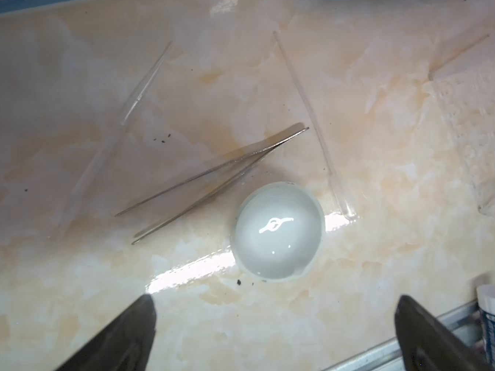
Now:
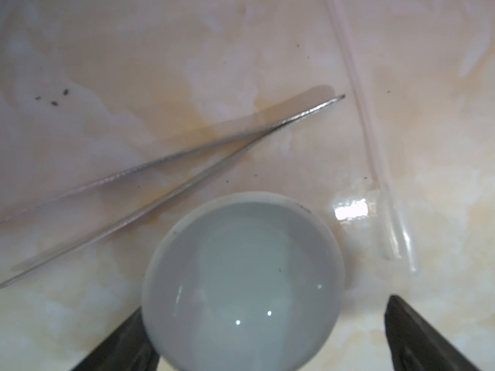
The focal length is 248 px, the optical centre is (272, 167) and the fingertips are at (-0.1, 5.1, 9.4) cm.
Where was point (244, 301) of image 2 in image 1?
[278, 239]
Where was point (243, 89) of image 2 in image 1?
[258, 128]
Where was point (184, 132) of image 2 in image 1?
[229, 151]
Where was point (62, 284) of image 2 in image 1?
[160, 244]
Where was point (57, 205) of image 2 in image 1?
[161, 196]
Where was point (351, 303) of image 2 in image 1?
[325, 241]
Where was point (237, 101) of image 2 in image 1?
[255, 134]
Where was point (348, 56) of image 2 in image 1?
[309, 107]
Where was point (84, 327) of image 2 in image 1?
[173, 269]
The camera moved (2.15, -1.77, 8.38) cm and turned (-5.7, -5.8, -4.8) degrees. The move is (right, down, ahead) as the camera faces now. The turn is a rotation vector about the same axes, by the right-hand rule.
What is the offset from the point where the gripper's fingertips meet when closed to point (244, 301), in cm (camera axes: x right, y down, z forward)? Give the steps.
In image 1: (278, 239)
Lens distortion: small
With the camera's turn undone = (278, 239) rotated by (5.7, 5.8, 4.8) degrees = (298, 215)
Disparity in y = 215 - 301 = -86 px
Pixels from centre = 215 - 167 = 48 px
Depth = (focal length * move down - pixels from centre * move ahead) / disparity = (248 * (-1.77) - 48 * 8.38) / (-86) = (-438.96 - 402.24) / (-86) = -841.2 / (-86) = 9.8 cm
Right of the camera ≈ -1.1 cm
Down from the camera ≈ 4.9 cm
From the fingertips = (right, down, depth) - fingertips = (-1.1, 4.9, 9.8) - (-0.1, 5.1, 9.4) = (-1.0, -0.2, 0.4) cm
Between the fingers? yes
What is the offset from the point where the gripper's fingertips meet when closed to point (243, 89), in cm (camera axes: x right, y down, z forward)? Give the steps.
In image 1: (258, 128)
Lens distortion: small
With the camera's turn undone = (258, 128) rotated by (5.7, 5.8, 4.8) degrees = (288, 102)
Disparity in x = 288 - 243 = 45 px
Pixels from centre = 288 - 272 = 16 px
Depth = (focal length * move right - pixels from centre * move ahead) / disparity = (248 * 2.15 - 16 * 8.38) / 45 = (533.2 - 134.08) / 45 = 399.12 / 45 = 8.9 cm
Right of the camera ≈ -1.0 cm
Down from the camera ≈ -2.6 cm
From the fingertips = (right, down, depth) - fingertips = (-1.0, -2.6, 8.9) - (-0.1, 5.1, 9.4) = (-0.9, -7.7, -0.5) cm
Between the fingers? no
